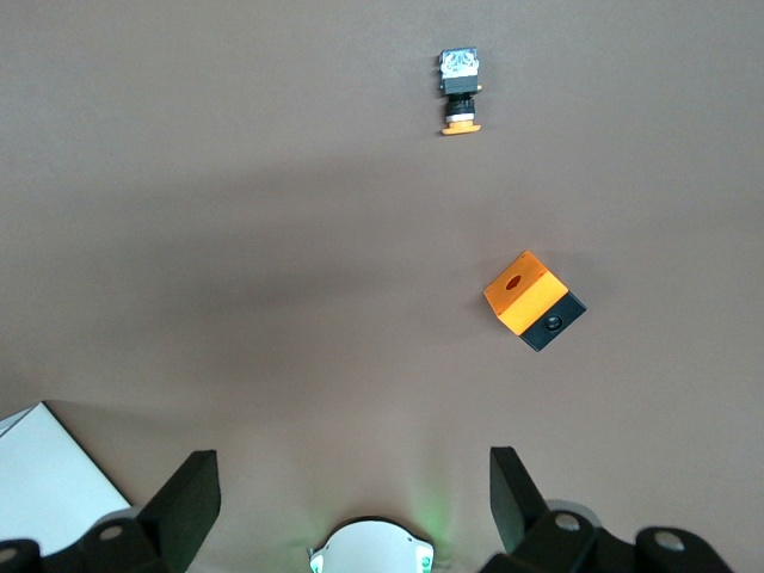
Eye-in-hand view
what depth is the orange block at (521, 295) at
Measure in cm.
47.9 cm
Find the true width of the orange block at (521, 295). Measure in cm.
7.1 cm
